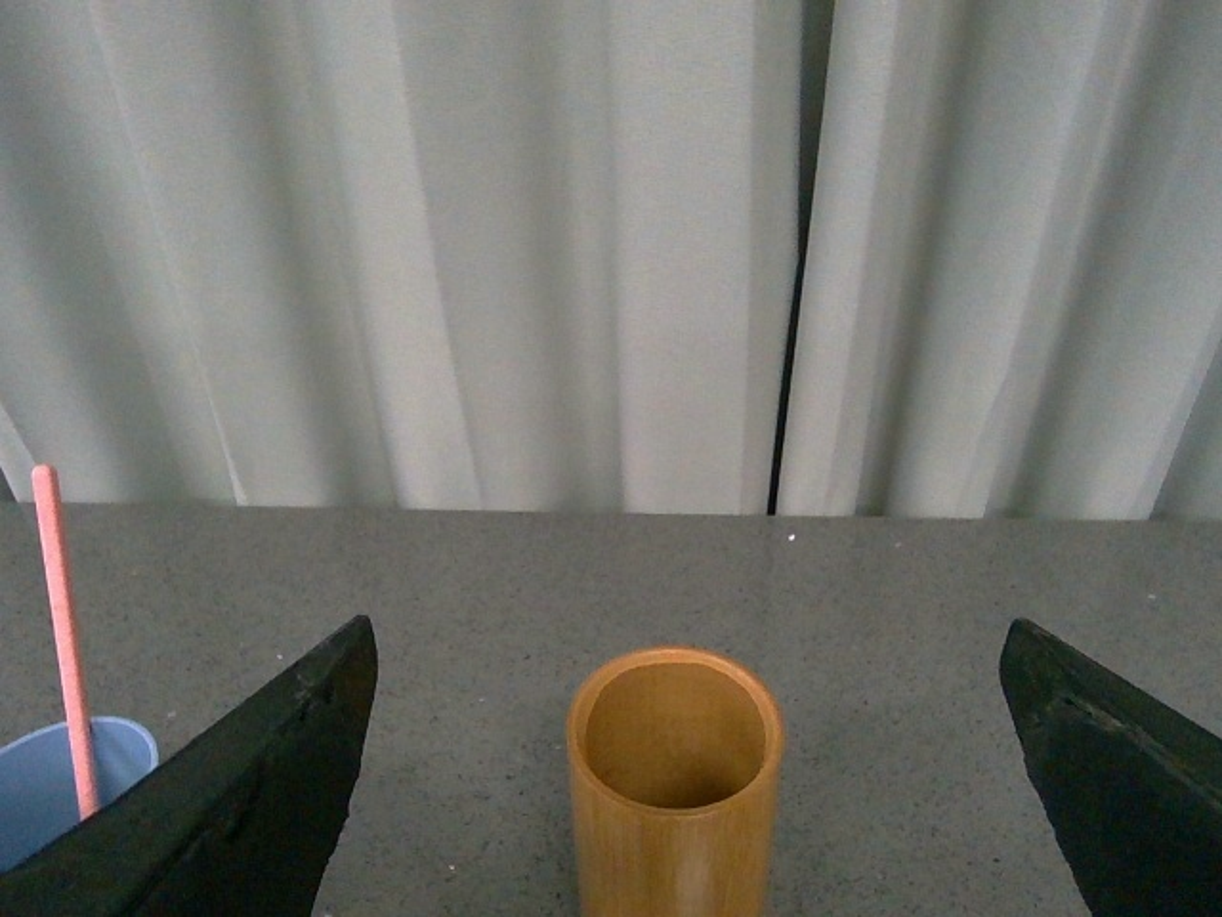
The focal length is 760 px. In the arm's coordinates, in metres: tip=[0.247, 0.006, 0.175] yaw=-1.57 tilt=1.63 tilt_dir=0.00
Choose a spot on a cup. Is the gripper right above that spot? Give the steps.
Cup: at (54, 784)
Spot straight below the gripper: below the picture
Error right in the picture ≈ -0.248 m
Error up in the picture ≈ 0.143 m
Picture right, in the arm's axes = (cos(yaw), sin(yaw)) = (cos(-1.57), sin(-1.57)) = (0.001, -1.000)
Picture up, in the arm's axes = (-sin(yaw), cos(yaw)) = (1.000, 0.001)
Move = error right × picture right + error up × picture up = -0.248 × (0.001, -1.000) + 0.143 × (1.000, 0.001) = (0.143, 0.248) m
New position = tip + move = (0.247, 0.006) + (0.143, 0.248) = (0.390, 0.254) m
Length of the move = √(0.143² + 0.248²) = 0.286 m
Lined up (within 0.02 m)? 0.286 ≥ 0.02, so no
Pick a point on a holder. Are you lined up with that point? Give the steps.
Holder: at (674, 788)
Spot straight below the gripper: below the picture
Error right in the picture ≈ 0.013 m
Error up in the picture ≈ 0.158 m
Picture right, in the arm's axes = (cos(yaw), sin(yaw)) = (cos(-1.57), sin(-1.57)) = (0.001, -1.000)
Picture up, in the arm's axes = (-sin(yaw), cos(yaw)) = (1.000, 0.001)
Move = error right × picture right + error up × picture up = 0.013 × (0.001, -1.000) + 0.158 × (1.000, 0.001) = (0.158, -0.013) m
New position = tip + move = (0.247, 0.006) + (0.158, -0.013) = (0.405, -0.007) m
Length of the move = √(0.158² + (-0.013)²) = 0.159 m
Lined up (within 0.02 m)? 0.159 ≥ 0.02, so no
